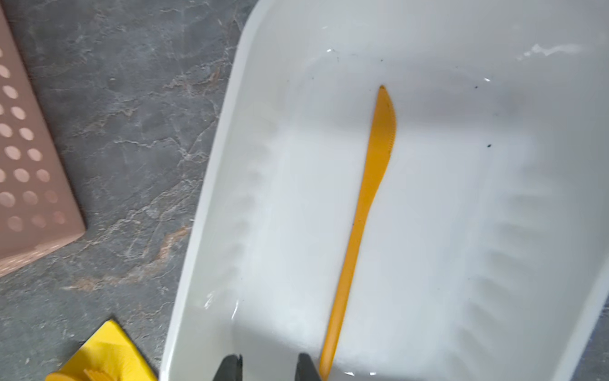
Depth reading at the spot at (x=354, y=32)?
A. 3.3 in B. 6.9 in
B. 6.9 in
What distance is the spot at (x=40, y=186) from the camera at?
A. 7.3 in B. 4.0 in
A. 7.3 in
dist the spot at (x=182, y=49) to the spot at (x=152, y=8)?
A. 0.8 in B. 2.4 in C. 0.4 in D. 1.4 in
D. 1.4 in
Distance of the spot at (x=263, y=176) from the lens?
A. 3.6 in B. 7.6 in
B. 7.6 in
Check if the spot at (x=32, y=216) is closer to camera than the spot at (x=152, y=8).
A. Yes B. No
A. Yes
